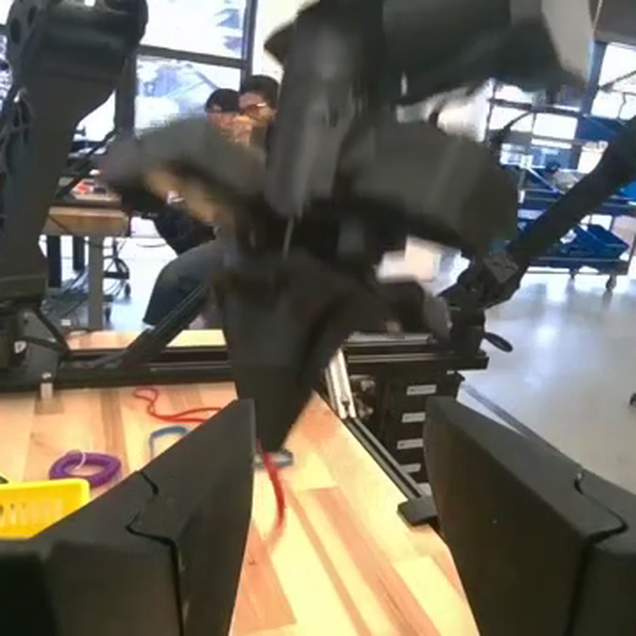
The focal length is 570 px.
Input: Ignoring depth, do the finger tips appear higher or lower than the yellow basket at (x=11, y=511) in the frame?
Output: higher
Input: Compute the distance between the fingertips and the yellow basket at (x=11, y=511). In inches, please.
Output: 13.9
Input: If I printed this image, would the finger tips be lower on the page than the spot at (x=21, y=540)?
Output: no
